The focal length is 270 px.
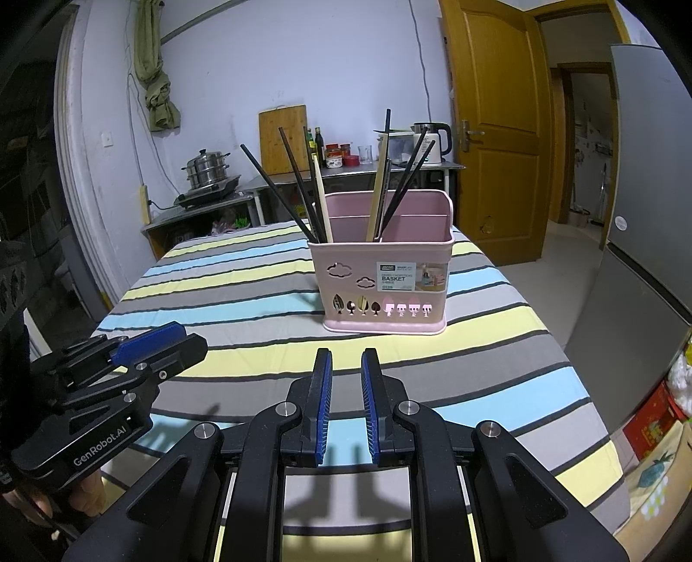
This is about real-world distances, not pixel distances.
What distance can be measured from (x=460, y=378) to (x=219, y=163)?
1.569 metres

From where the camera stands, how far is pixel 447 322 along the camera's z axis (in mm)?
295

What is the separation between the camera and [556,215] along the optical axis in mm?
2227

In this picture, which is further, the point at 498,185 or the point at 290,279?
the point at 498,185

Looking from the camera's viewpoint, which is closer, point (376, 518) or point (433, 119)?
point (376, 518)

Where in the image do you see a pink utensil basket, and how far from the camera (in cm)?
(385, 281), 26.5 cm

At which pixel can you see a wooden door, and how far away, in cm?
(493, 130), 116.6 cm

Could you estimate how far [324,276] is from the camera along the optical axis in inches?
11.04

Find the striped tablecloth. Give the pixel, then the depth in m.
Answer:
(242, 303), 0.383 m

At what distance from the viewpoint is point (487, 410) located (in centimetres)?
19.4

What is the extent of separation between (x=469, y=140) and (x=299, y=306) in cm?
143.1

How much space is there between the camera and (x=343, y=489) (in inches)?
6.16

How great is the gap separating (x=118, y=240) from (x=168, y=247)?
15.56 inches

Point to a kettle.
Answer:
[430,138]

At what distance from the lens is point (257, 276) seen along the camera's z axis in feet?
1.469

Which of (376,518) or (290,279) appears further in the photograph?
(290,279)

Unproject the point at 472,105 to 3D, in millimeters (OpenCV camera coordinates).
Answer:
(718, -1033, 1097)

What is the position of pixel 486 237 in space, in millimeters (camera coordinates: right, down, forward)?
(938, -342, 1548)

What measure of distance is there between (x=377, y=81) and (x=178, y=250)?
5.060 feet

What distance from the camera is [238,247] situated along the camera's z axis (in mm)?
591

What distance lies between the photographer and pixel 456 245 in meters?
0.458
